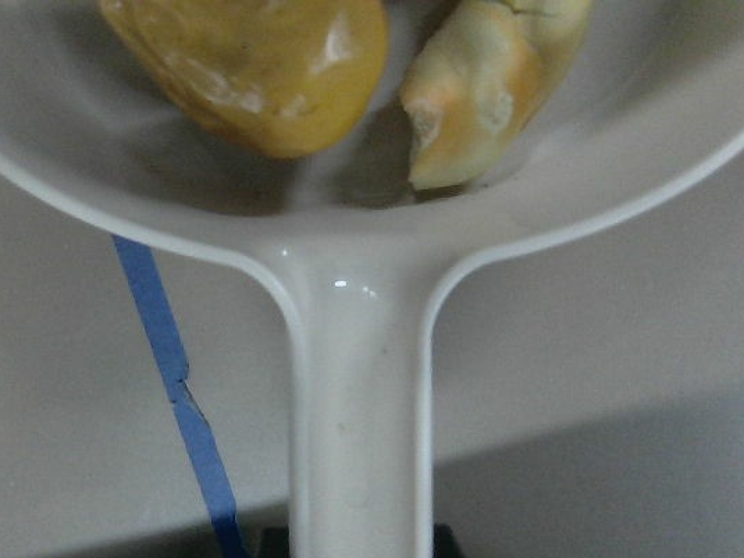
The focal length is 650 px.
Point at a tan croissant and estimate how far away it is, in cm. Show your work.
Location: (487, 77)
Edge pixels: (430, 37), (532, 118)
Apparent size = sqrt((532 - 430)**2 + (118 - 37)**2) = 130 px
Real size ~ 3.3 cm
Depth = focal length * real size / apparent size = 650 * 3.3 / 130 = 16.5 cm
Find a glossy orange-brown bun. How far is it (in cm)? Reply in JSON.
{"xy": [251, 61], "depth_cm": 14.5}
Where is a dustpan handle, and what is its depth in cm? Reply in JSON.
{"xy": [359, 418], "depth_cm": 13.9}
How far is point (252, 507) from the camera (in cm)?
21.9
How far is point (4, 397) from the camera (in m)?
0.211
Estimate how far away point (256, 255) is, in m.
0.142
